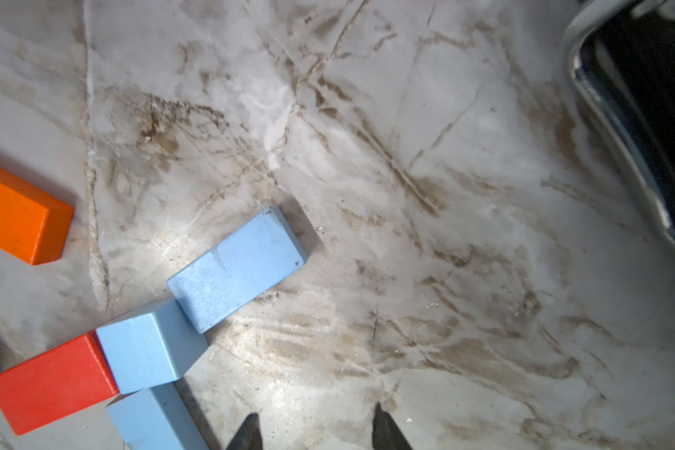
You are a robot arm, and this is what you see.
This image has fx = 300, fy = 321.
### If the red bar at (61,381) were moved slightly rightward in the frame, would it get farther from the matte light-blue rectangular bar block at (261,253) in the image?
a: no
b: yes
a

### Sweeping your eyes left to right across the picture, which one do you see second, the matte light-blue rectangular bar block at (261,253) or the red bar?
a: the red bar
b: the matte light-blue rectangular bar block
b

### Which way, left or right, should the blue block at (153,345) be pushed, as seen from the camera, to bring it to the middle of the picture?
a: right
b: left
a

